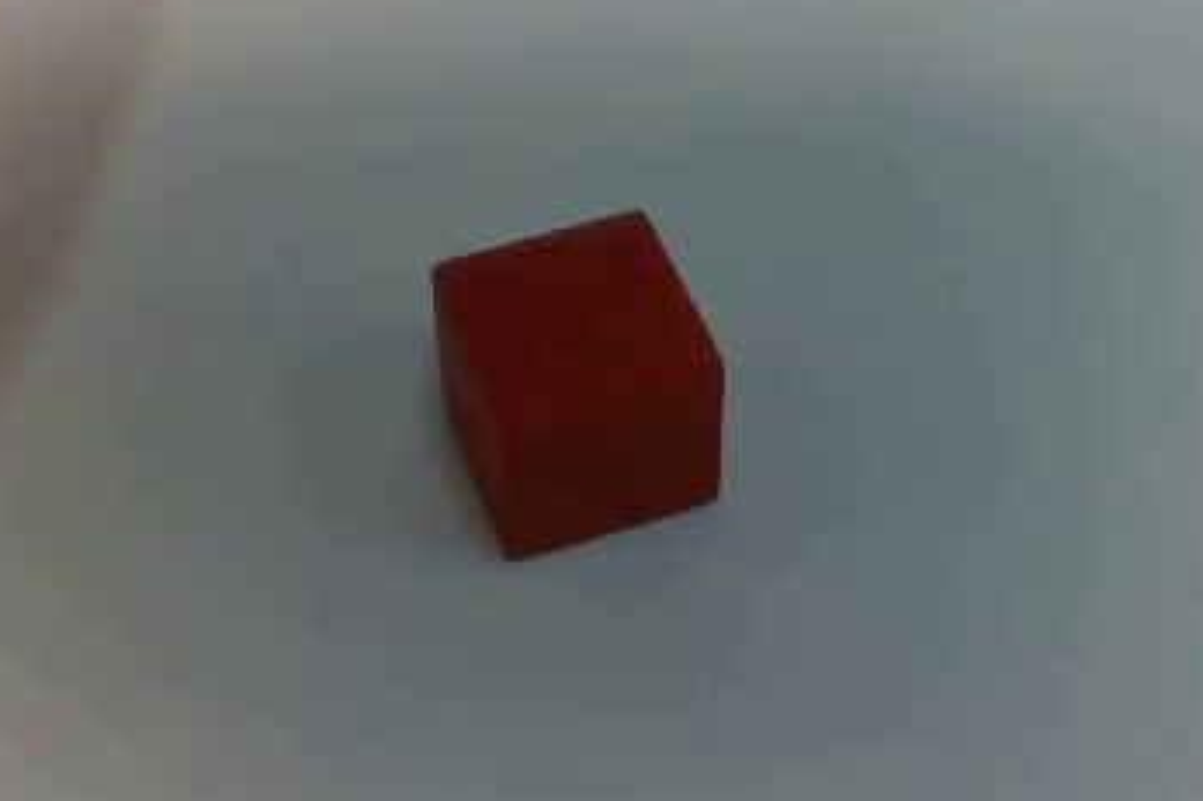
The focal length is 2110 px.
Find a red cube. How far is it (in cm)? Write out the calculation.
Pixel: (577, 376)
Edge pixels: (537, 238), (627, 530)
Size in pixels = sqrt((627 - 537)^2 + (530 - 238)^2) = 306 px
Physical size ≈ 6.7 cm
Distance = focal length * physical size / size in pixels = 2110 * 6.7 / 306 = 46.2 cm
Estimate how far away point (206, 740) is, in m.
0.43
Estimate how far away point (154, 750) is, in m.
0.43
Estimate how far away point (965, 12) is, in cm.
58.5
